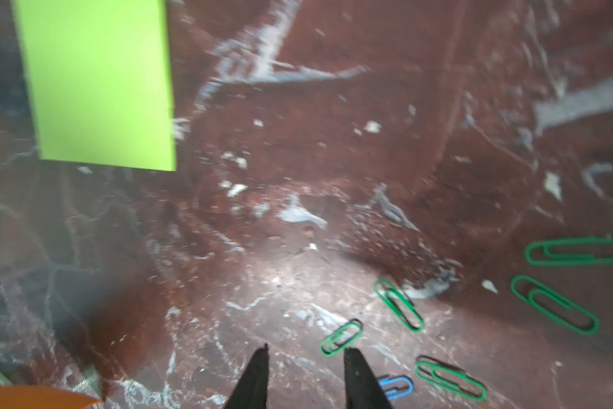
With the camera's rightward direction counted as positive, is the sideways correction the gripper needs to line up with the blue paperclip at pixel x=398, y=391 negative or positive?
Positive
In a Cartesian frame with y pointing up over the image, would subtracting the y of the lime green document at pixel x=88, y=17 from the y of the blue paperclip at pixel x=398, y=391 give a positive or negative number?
Negative
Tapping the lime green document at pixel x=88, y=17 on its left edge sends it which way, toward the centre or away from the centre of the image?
Toward the centre
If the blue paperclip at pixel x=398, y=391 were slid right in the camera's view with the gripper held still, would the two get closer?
No
